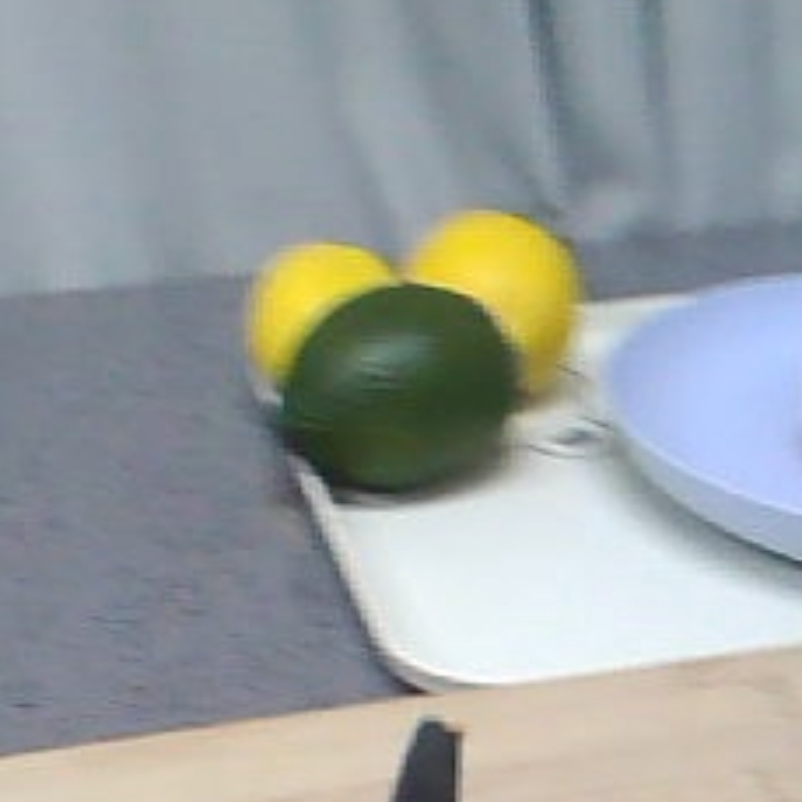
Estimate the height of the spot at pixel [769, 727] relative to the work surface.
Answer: approx. 1.5 centimetres
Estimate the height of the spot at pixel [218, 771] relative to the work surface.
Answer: approx. 1.6 centimetres
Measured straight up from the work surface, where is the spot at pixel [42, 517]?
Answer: approx. 0.0 centimetres
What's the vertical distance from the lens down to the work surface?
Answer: approx. 25.7 centimetres
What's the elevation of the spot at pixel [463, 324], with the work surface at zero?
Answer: approx. 6.0 centimetres
